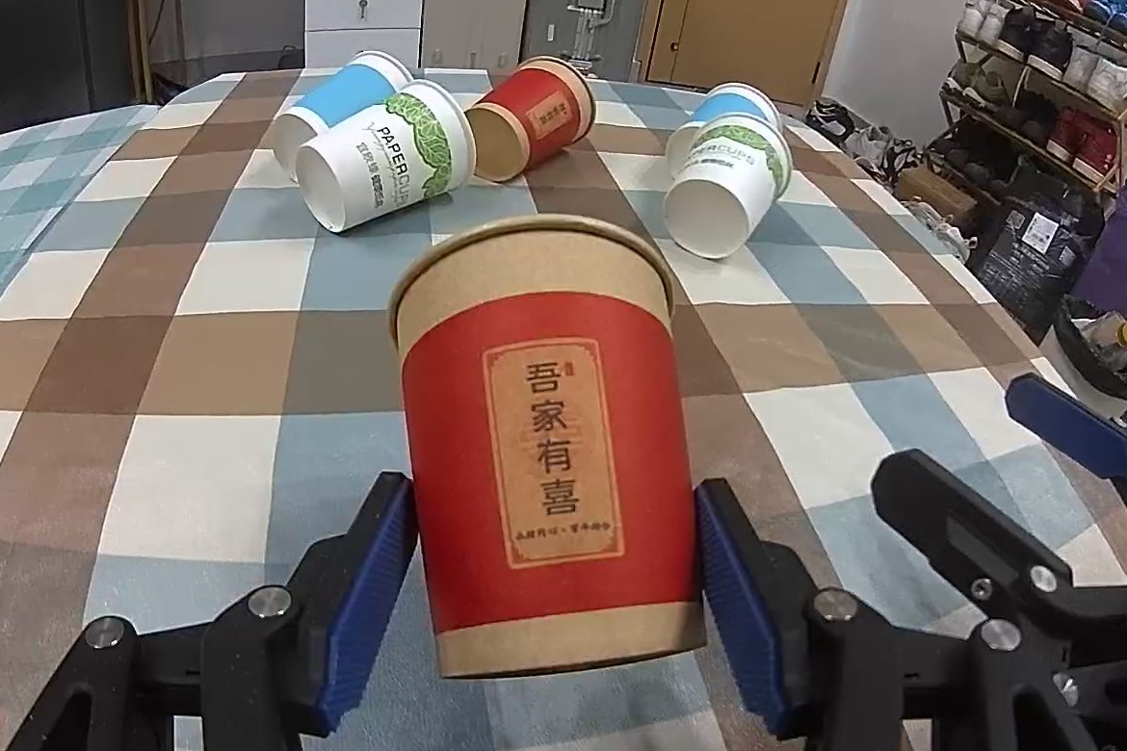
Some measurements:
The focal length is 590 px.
For my lab report, what is the width of the large red paper cup seen at [532, 326]? Give it in m. Tell me briefly.

The large red paper cup seen at [532, 326] measures 0.054 metres across.

